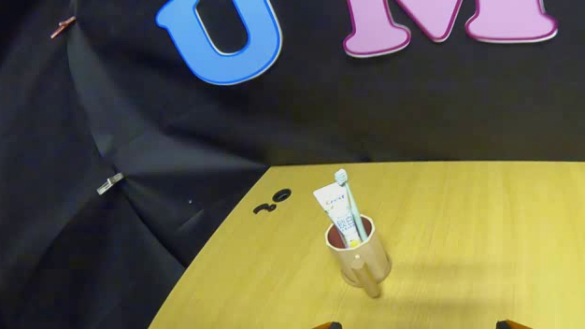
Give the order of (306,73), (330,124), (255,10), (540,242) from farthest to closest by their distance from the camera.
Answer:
(330,124), (306,73), (255,10), (540,242)

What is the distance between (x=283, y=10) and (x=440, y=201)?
20.54 inches

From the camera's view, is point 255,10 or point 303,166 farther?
point 303,166

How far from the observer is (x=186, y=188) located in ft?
3.09

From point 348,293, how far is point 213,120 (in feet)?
1.92

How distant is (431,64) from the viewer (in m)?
0.45

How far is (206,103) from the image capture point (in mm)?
747

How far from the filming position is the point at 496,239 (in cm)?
40.0

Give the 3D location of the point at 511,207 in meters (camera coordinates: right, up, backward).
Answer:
(0.401, -0.088, -0.441)

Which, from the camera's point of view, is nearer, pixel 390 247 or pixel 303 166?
pixel 390 247

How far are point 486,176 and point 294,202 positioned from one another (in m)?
0.47

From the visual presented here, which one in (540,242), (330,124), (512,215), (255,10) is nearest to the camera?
(540,242)

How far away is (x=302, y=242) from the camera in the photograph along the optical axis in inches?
23.99

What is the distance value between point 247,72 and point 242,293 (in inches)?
19.60

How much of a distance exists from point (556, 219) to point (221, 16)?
0.78 metres

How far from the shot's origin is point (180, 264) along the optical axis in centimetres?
103.2

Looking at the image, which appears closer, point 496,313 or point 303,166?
point 496,313

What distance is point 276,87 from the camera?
63.2cm

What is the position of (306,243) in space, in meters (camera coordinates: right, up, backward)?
(0.022, -0.181, -0.601)

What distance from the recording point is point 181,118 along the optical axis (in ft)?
2.70

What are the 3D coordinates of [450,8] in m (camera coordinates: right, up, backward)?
(0.210, 0.284, -0.361)

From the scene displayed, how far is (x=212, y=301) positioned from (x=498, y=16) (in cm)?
79.1

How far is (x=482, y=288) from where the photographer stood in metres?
0.34
